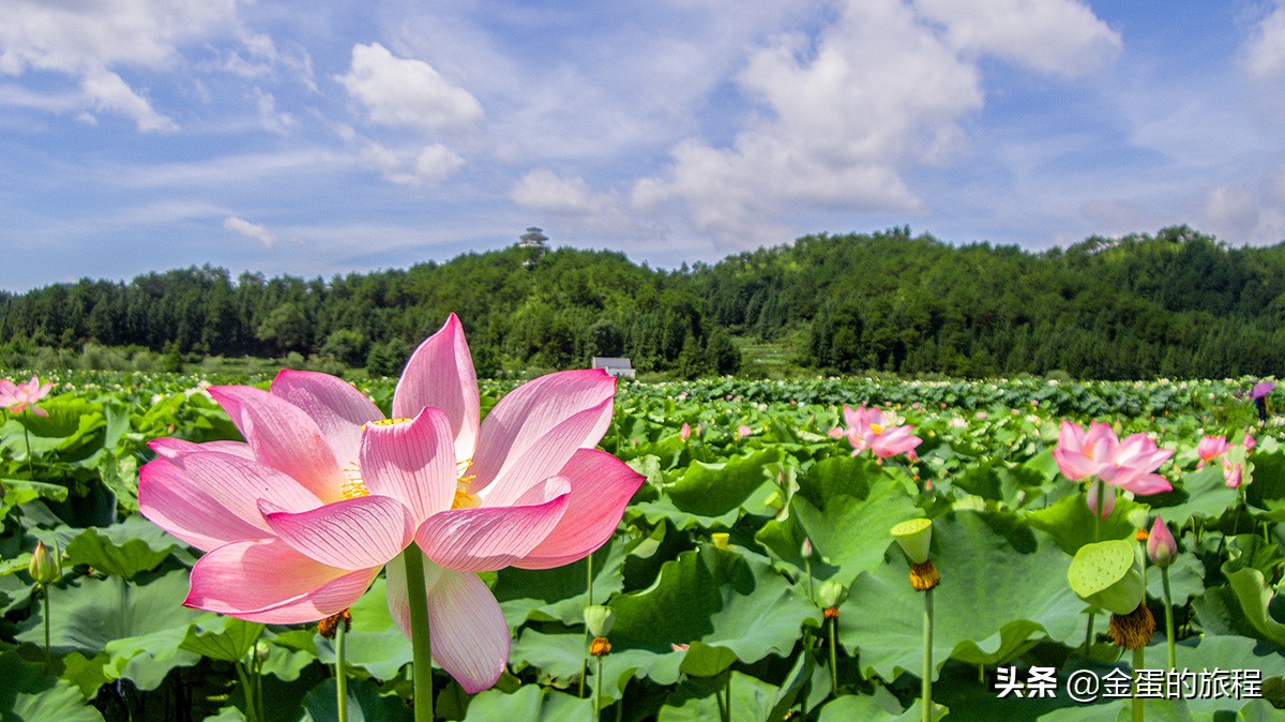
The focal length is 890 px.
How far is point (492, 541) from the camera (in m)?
0.43
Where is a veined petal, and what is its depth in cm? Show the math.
Location: (272, 584)
Endpoints: (193, 578), (365, 588)
Size in the image = √((365 - 193)² + (588 - 578)²) = 172 px
Real size ≈ 8.6 cm
Depth = focal length × real size / size in the image = 890 × 8.6 / 172 = 44.5 cm
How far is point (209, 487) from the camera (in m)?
0.46
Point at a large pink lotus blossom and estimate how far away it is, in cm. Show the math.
Location: (393, 495)
Endpoints: (147, 514), (640, 476)
Size in the image = √((640 - 147)² + (514 - 476)²) = 494 px
Real size ≈ 25.6 cm
Depth = focal length × real size / size in the image = 890 × 25.6 / 494 = 46.1 cm
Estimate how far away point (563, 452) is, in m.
0.47
